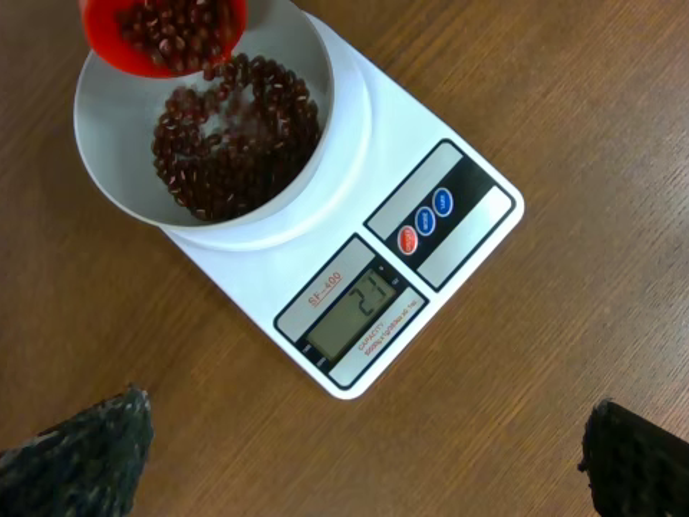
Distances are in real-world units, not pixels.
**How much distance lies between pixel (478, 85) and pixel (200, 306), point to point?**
Estimated: 21.7 cm.

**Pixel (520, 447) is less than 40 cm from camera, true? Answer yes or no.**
Yes.

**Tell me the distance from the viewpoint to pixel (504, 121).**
27.7 cm, roughly.

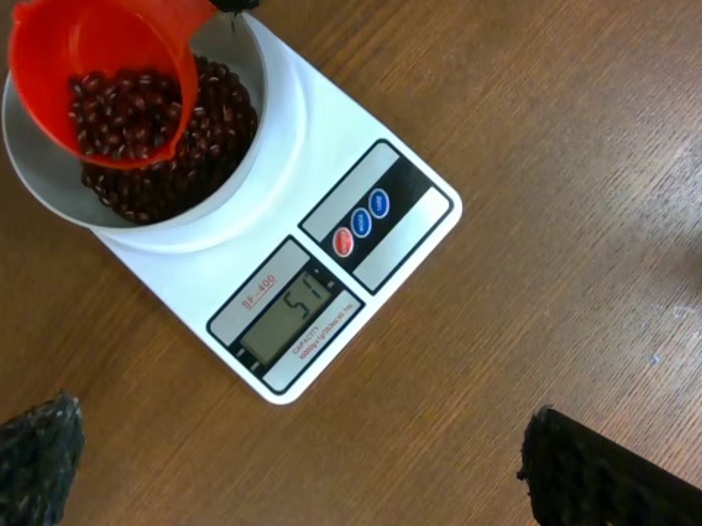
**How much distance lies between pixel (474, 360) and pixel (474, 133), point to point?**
Estimated: 13.1 cm.

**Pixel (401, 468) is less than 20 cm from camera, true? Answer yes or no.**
No.

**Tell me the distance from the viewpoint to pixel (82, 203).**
21.2 cm, roughly.

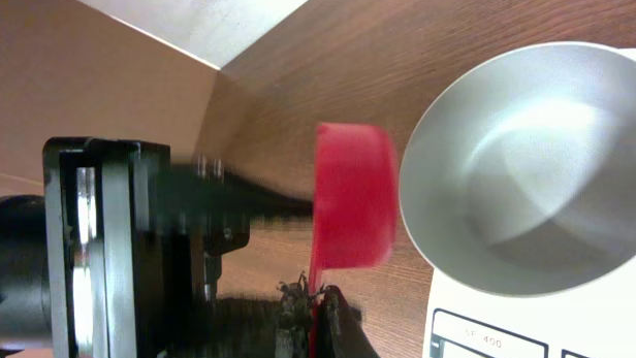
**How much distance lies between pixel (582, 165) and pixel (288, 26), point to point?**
Estimated: 57.7 cm.

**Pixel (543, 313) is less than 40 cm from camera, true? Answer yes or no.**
Yes.

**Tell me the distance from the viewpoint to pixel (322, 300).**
8.6 cm, roughly.

